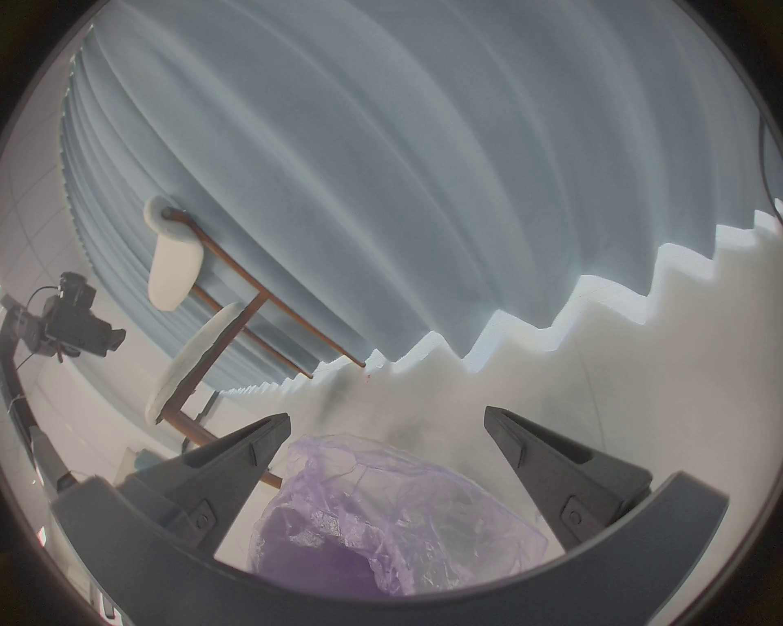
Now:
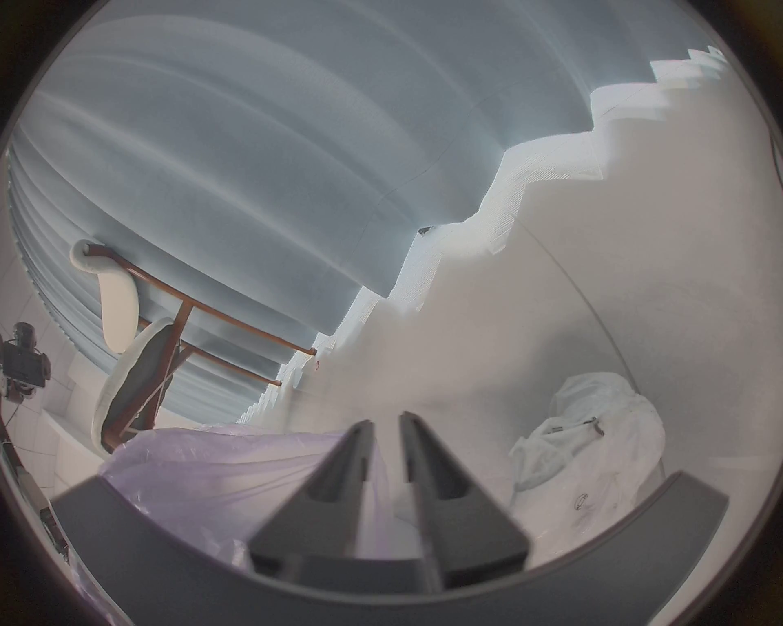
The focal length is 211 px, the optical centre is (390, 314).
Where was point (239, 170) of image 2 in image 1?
[393, 232]
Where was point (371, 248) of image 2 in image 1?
[464, 319]
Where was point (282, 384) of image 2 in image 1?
[313, 378]
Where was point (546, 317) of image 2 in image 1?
[570, 413]
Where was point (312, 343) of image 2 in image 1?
[366, 358]
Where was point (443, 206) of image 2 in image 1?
[528, 312]
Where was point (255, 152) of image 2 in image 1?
[407, 218]
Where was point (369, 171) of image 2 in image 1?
[487, 266]
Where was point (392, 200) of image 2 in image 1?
[490, 286]
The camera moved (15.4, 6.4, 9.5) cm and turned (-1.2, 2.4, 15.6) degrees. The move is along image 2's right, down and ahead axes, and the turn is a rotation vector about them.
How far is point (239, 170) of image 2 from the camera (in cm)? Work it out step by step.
Same point in image 1: (393, 232)
Lens distortion: too large to triangulate
Estimated depth ≈ 20.3 cm
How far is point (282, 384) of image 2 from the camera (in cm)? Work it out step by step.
Same point in image 1: (313, 378)
Lens distortion: too large to triangulate
Estimated depth ≈ 77.4 cm
